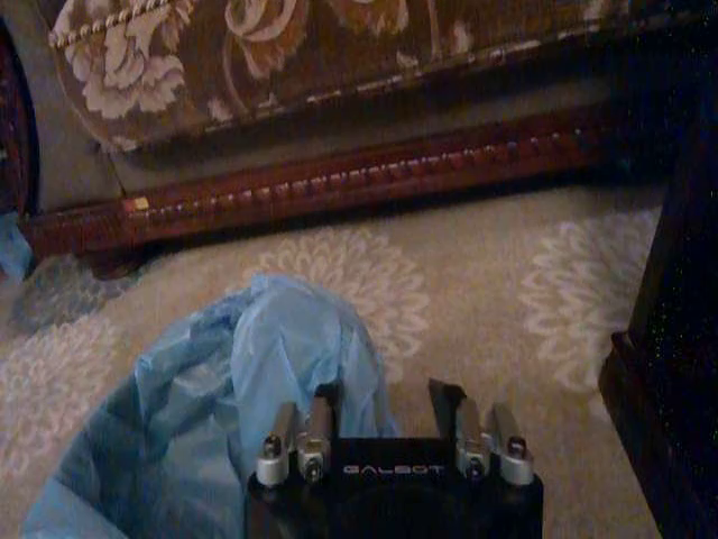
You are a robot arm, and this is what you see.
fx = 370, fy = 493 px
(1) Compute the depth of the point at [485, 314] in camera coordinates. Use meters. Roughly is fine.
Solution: Roughly 0.61 m from the viewpoint.
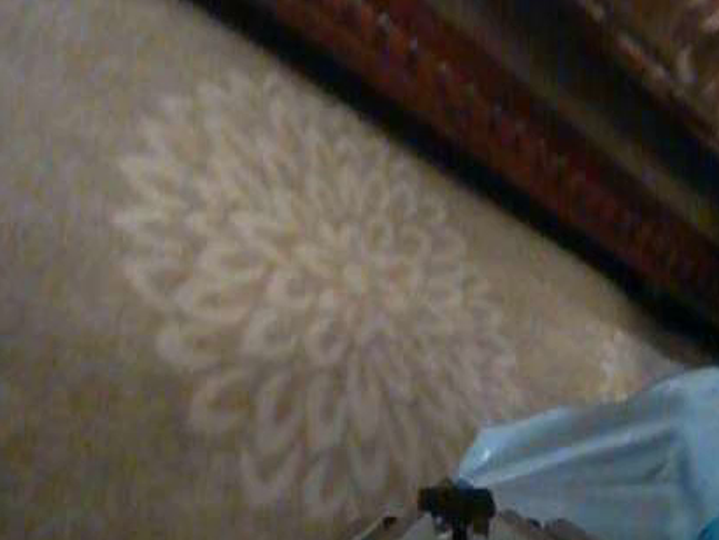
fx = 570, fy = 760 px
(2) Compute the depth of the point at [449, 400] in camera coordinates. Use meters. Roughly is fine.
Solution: Roughly 0.57 m from the viewpoint.
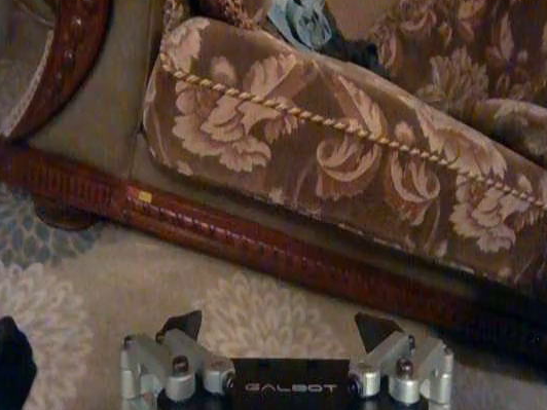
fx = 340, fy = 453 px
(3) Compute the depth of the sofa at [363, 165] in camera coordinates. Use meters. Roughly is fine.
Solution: Roughly 0.69 m from the viewpoint.
